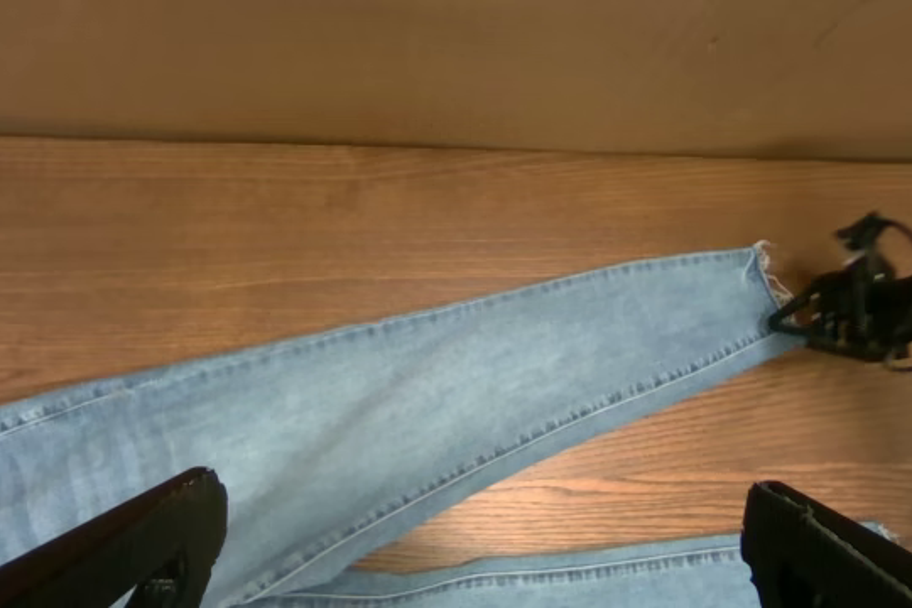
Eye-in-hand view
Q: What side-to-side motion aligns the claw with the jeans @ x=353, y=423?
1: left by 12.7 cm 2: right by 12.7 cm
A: 1
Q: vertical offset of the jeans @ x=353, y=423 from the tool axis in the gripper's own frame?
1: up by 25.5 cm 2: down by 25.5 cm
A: 2
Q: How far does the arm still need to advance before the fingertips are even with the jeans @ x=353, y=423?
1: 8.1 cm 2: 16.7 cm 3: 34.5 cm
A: 3
